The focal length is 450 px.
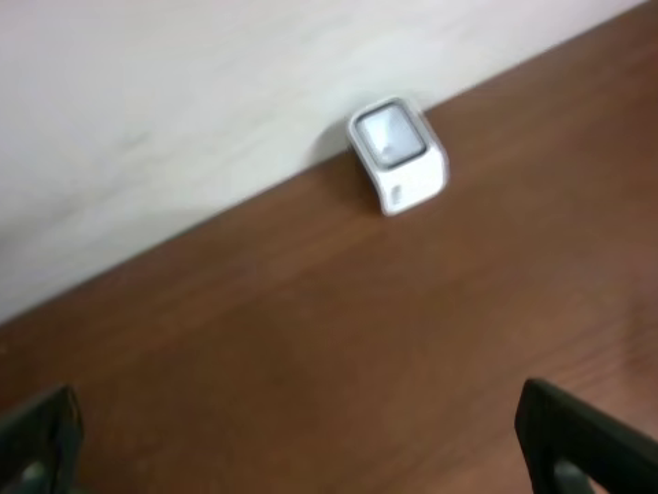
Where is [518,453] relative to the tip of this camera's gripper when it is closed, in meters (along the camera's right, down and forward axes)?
(0.190, 0.167, 0.345)

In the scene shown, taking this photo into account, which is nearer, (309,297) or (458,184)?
(309,297)

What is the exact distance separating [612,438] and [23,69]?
0.50 metres

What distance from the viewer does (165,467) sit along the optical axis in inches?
18.77

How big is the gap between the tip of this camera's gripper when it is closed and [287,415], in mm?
424

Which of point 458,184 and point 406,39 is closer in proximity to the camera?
point 406,39

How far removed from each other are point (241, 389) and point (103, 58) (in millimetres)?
379

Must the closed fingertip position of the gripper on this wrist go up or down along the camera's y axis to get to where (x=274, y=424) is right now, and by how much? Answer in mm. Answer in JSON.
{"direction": "down", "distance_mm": 161}

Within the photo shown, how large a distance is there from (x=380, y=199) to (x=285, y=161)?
6.07 inches

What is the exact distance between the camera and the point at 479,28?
0.61 meters

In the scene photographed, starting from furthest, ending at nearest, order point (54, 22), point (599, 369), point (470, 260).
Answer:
point (470, 260) > point (599, 369) > point (54, 22)

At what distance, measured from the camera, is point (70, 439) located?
91 millimetres

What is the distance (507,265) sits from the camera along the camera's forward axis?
0.54 m

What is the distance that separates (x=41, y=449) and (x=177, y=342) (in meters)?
0.50

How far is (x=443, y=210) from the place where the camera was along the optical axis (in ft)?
1.95

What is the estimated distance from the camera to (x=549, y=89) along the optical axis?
0.68 meters

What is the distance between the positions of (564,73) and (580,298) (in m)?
0.37

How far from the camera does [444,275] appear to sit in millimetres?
548

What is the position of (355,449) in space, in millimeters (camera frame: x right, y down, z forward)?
(27, 210, 462)

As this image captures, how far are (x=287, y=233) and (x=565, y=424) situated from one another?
54.6 cm

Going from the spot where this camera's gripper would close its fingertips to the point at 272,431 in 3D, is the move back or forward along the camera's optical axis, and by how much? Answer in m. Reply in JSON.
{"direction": "forward", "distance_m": 0.387}

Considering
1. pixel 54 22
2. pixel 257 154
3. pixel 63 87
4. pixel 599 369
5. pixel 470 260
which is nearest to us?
pixel 54 22

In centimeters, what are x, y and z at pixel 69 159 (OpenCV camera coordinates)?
(-29.0, -9.7, 47.8)

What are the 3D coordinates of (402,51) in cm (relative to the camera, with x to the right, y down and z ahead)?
(9.4, -25.3, 58.3)

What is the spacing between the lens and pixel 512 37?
0.66 meters

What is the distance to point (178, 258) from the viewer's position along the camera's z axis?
617mm

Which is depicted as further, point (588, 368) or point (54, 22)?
point (588, 368)
